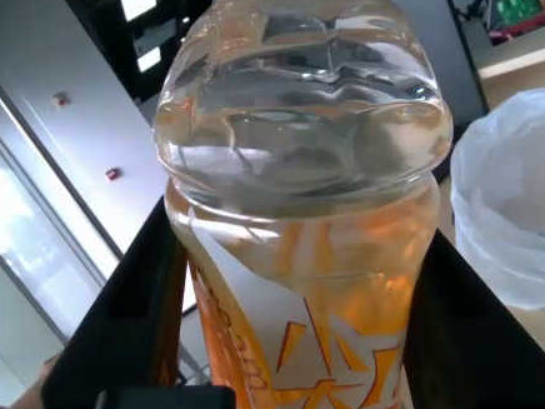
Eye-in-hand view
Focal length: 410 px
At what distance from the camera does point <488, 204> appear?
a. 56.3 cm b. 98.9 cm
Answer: a. 56.3 cm
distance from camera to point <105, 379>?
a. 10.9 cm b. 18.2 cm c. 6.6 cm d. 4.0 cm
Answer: c. 6.6 cm
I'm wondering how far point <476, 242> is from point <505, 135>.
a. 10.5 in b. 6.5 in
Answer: b. 6.5 in
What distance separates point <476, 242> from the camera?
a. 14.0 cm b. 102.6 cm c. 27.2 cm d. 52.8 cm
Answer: d. 52.8 cm
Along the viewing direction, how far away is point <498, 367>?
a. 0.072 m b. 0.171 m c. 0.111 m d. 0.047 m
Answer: a. 0.072 m
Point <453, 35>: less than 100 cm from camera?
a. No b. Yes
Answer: b. Yes
